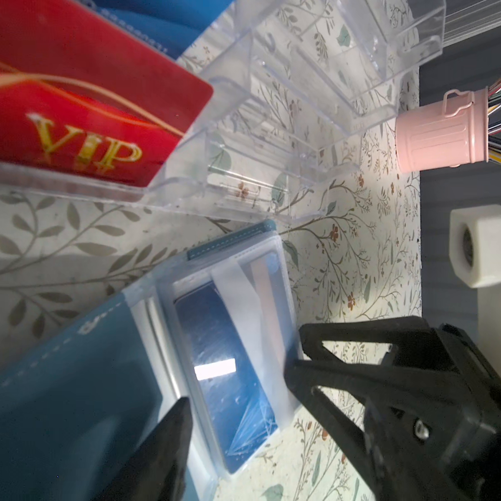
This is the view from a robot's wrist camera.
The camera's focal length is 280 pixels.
Question: Planning a pinch grasp on the blue VIP card at (239, 406): how wide is it? Use a full sentence.
Answer: The span of the blue VIP card at (239, 406) from edge to edge is 0.027 m.

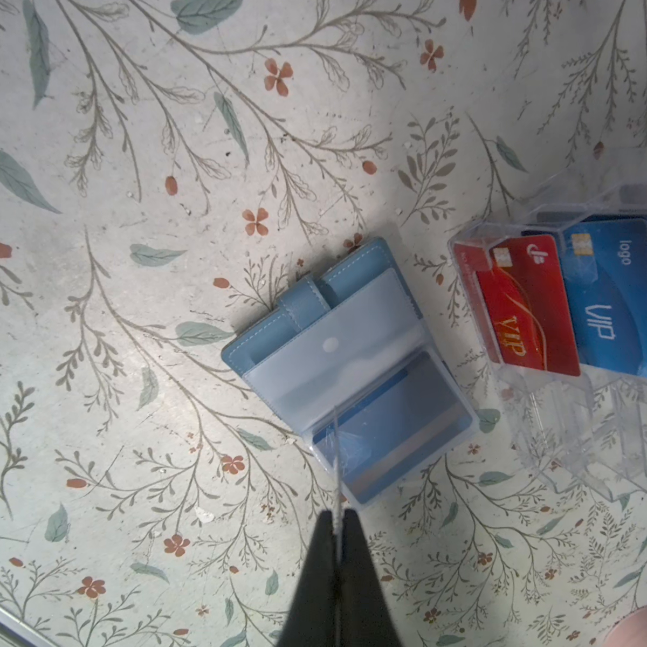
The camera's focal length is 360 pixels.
Question: Planning a pinch grasp on the red VIP card at (523, 284): how wide is it? Use a full sentence.
Answer: The span of the red VIP card at (523, 284) from edge to edge is 0.043 m.

